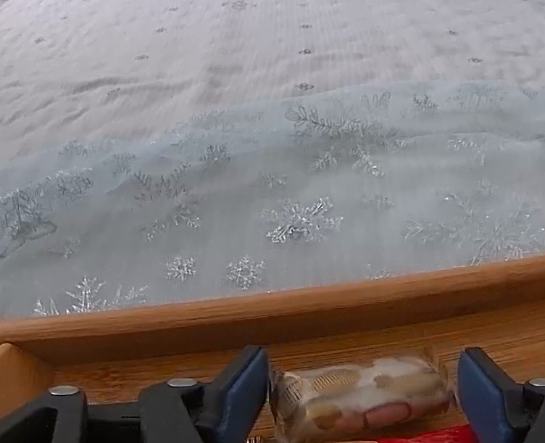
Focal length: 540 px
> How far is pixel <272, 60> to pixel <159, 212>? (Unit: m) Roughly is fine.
0.24 meters
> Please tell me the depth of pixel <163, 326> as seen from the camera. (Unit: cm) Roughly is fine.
19 centimeters
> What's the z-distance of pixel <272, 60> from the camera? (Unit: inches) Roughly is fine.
18 inches
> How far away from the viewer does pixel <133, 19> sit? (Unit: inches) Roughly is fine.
23 inches
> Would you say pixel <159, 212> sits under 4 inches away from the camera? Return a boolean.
false
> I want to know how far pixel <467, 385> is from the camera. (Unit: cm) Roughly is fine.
12 centimeters
